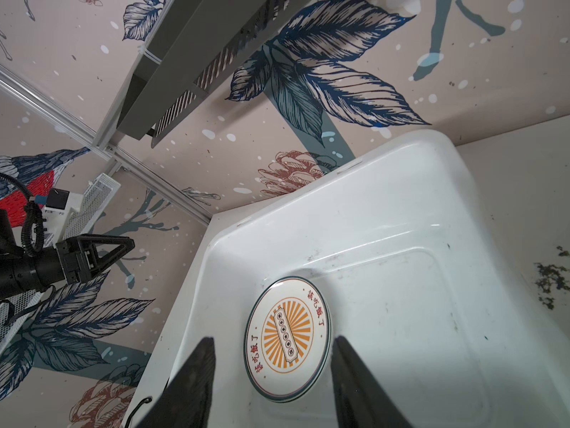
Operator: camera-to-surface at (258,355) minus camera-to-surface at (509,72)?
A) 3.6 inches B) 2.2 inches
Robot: A) 3.6 inches
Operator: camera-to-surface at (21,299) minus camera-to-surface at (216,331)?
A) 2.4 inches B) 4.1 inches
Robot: B) 4.1 inches
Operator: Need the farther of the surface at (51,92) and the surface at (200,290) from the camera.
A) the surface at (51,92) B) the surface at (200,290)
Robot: A) the surface at (51,92)
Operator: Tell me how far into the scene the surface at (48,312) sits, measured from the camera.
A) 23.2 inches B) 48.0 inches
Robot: A) 23.2 inches
